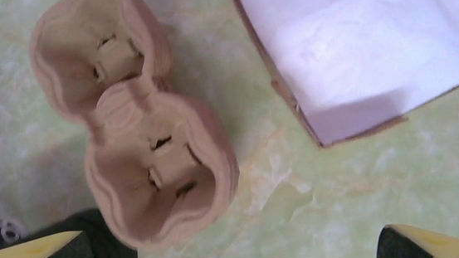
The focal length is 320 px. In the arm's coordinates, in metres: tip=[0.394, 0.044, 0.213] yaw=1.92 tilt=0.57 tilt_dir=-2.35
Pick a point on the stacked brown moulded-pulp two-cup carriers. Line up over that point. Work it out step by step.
Stacked brown moulded-pulp two-cup carriers: pixel (134, 133)
Where the gripper would land: (293, 173)
Gap right in the picture ≈ -0.113 m
Gap up in the picture ≈ 0.037 m
Picture right, in the arm's axes = (cos(yaw), sin(yaw)) = (cos(1.92), sin(1.92)) = (-0.342, 0.940)
Picture up, in the arm's axes = (-sin(yaw), cos(yaw)) = (-0.940, -0.342)
Move = gap right × picture right + gap up × picture up = -0.113 × (-0.342, 0.940) + 0.037 × (-0.940, -0.342) = (0.004, -0.119) m
New position = tip + move = (0.394, 0.044) + (0.004, -0.119) = (0.398, -0.075) m
Distance to move = √(0.004² + (-0.119)²) = 0.119 m
Lined up to begin with (within 0.02 m)? 0.119 ≥ 0.02, so no
